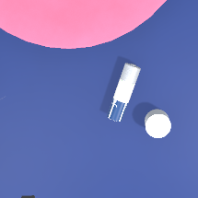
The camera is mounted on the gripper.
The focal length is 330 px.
Q1. what is distance between pixel (130, 196) and the battery near (123, 92)
Answer in a sentence.
A1. The distance separating pixel (130, 196) and the battery near (123, 92) is roughly 14.1 cm.

Q2. Depth of the battery near (123, 92) from the viewer? Answer in a sentence.
A2. The distance from the camera to the battery near (123, 92) is 36.7 cm.

Q3. What's the straight distance from the cylinder near (157, 123) over to pixel (183, 2)? Answer in a sentence.
A3. The straight-line distance between the cylinder near (157, 123) and pixel (183, 2) is 13.3 cm.

Q4. what is distance of the cylinder near (157, 123) to the camera
Answer in a sentence.
A4. The z-distance from the camera to the cylinder near (157, 123) is 36.8 cm.

Q5. What's the distance to pixel (81, 107) from the camera position? Answer in a sentence.
A5. The distance from the camera to pixel (81, 107) is 39.5 cm.

Q6. Could you tell me how far apart pixel (81, 107) and pixel (11, 36) really are? Answer in a sentence.
A6. As the crow flies, pixel (81, 107) to pixel (11, 36) is 11.4 cm.

Q7. Is pixel (130, 196) farther from the camera than pixel (183, 2), or is it the other way around? Answer in a sentence.
A7. Comparing how far pixel (130, 196) and pixel (183, 2) are from the camera, the farther is pixel (130, 196).

Q8. Distance of pixel (11, 36) from the lens? Answer in a sentence.
A8. The distance from the camera to pixel (11, 36) is 38.5 cm.

